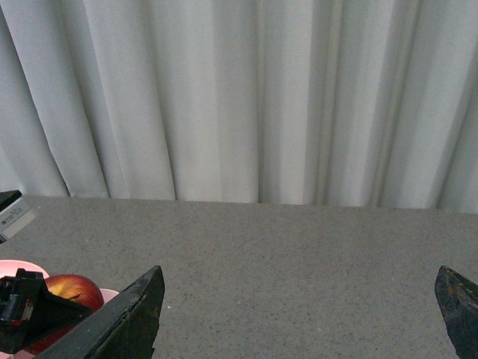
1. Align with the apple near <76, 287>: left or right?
left
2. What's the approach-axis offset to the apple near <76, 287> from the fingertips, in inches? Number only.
7
